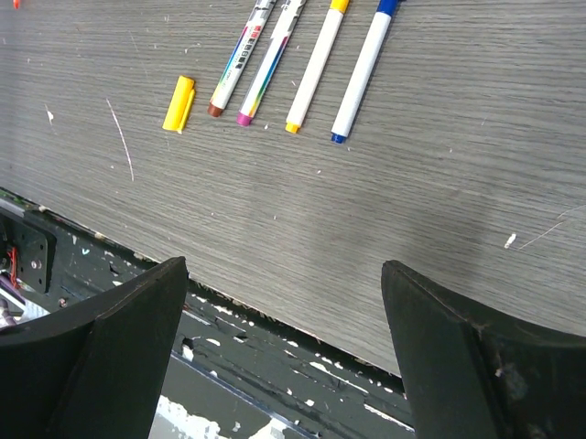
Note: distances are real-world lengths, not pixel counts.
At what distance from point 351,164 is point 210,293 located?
0.496 ft

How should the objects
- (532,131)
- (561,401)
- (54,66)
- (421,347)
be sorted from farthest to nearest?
(54,66), (532,131), (421,347), (561,401)

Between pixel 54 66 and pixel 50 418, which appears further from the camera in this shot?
pixel 54 66

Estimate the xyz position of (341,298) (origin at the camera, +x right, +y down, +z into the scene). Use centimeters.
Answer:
(3.4, 4.7, 22.7)

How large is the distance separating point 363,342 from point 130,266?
22.1 centimetres

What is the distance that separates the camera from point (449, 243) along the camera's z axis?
0.192 m

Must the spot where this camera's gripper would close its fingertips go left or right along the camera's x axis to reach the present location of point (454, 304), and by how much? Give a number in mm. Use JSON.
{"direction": "right", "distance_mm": 46}

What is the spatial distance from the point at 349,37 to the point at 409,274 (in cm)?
15.3

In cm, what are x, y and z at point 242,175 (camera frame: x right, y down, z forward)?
(-3.2, -3.4, 25.5)

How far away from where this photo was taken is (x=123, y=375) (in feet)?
0.307

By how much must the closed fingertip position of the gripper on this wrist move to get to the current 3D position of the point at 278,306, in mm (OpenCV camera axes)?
(-4, 40, 102)

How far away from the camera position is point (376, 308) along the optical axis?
0.216 metres

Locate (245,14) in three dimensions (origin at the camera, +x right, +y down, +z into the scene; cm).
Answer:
(-2.8, -14.1, 24.1)

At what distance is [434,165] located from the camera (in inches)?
7.56

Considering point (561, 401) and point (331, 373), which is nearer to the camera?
point (561, 401)

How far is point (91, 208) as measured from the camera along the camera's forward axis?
35.0 cm

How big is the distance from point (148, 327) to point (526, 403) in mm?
97

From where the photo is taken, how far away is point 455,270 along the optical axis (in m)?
0.192

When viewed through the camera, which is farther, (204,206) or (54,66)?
(54,66)

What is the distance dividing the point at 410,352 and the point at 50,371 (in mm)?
97

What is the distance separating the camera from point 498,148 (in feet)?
0.579

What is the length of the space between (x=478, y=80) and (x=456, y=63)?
0.014 metres

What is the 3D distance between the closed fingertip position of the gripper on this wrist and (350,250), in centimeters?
8.2

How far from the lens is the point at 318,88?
220 mm

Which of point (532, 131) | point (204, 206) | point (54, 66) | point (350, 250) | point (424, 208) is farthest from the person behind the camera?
point (54, 66)

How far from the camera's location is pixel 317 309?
0.236 metres

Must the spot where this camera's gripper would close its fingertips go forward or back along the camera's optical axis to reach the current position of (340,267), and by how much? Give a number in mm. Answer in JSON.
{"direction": "forward", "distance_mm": 76}
